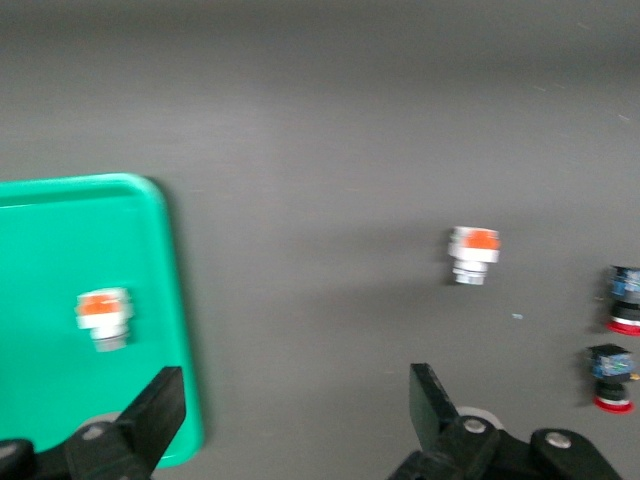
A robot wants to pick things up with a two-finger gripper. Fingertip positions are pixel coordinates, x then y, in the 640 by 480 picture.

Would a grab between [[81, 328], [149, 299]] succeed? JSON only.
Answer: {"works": true}

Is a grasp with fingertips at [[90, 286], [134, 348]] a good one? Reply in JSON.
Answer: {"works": true}

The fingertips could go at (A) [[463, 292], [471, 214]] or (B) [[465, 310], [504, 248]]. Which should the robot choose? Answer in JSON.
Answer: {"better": "A", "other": "misses"}

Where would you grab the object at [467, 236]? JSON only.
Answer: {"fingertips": [[456, 219], [477, 285]]}

